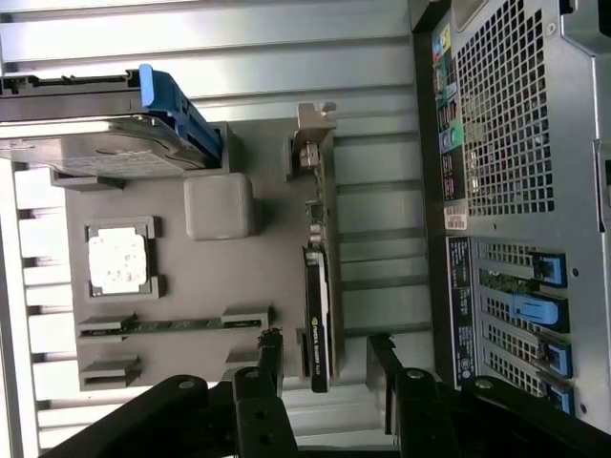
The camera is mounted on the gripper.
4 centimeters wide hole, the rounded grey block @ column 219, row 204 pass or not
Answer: yes
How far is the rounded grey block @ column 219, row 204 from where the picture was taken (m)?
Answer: 0.163
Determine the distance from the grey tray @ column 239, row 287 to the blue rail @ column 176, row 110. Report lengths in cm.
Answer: 17.4
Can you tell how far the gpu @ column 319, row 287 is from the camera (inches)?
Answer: 9.0
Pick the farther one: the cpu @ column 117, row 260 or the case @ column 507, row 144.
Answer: cpu
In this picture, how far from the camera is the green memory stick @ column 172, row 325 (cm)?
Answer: 28.8
